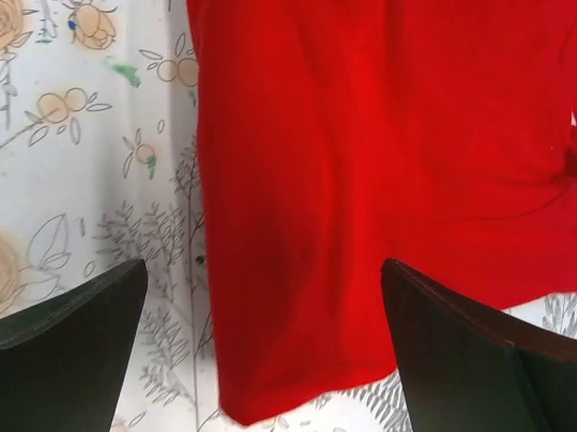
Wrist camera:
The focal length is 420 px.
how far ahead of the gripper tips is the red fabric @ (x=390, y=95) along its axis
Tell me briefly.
Approximately 10.9 centimeters.
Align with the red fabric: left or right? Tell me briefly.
Right!
